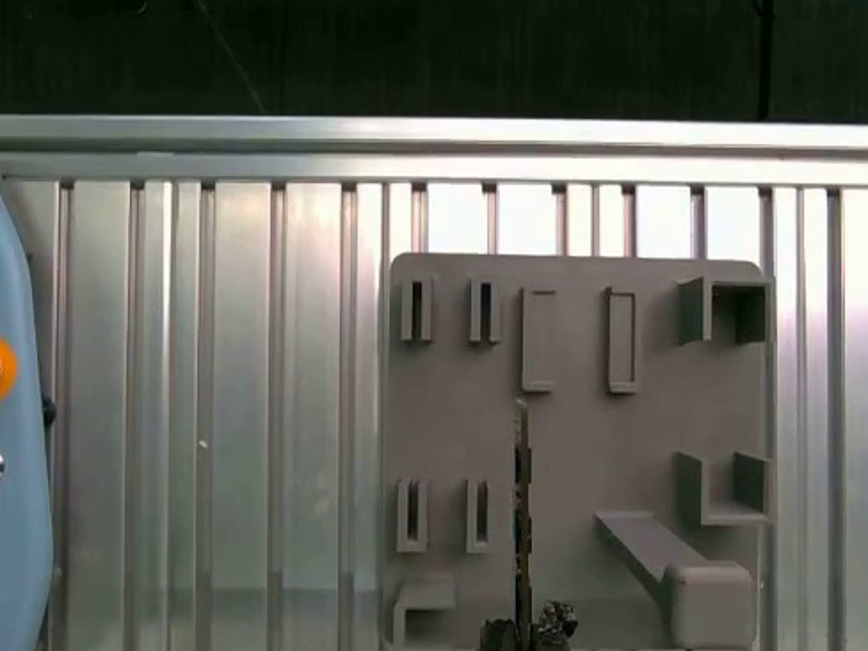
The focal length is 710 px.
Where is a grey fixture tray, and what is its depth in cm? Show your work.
Pixel: (634, 360)
Endpoints: (384, 454), (766, 459)
Apparent span = sqrt((766 - 384)^2 + (459 - 454)^2) = 382 px
True span ≈ 20.2 cm
Distance from the camera = focal length * true span / apparent span = 710 * 20.2 / 382 = 37.5 cm
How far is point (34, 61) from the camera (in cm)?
120.6
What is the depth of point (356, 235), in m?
0.40
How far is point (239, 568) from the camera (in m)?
0.39
